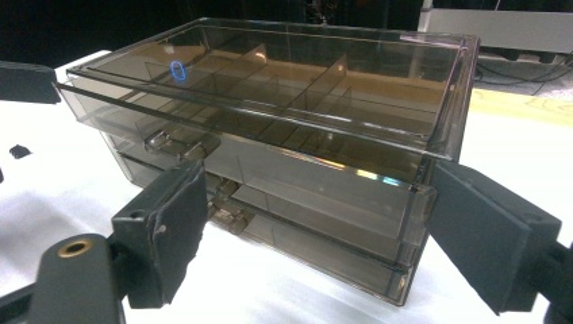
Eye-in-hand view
Give me the depth of the surface at (556, 177). Answer: 0.218 metres
depth of the surface at (43, 110) Answer: 0.388 metres
Where along the depth axis is the surface at (168, 172), counting from the camera? Answer: 0.085 metres
Along the viewing direction, how far away is the surface at (103, 118)? Answer: 0.178 metres
What's the z-distance of the surface at (250, 119) from the camera? Answer: 0.133 metres
I want to know how far the surface at (453, 100) is from the camera. Answer: 0.110 metres
In this picture, how far from the camera is the surface at (396, 80)? Answer: 0.206 metres
Compute the norm of the vector from the surface at (43, 110) to the surface at (453, 100). Answer: 0.477 metres
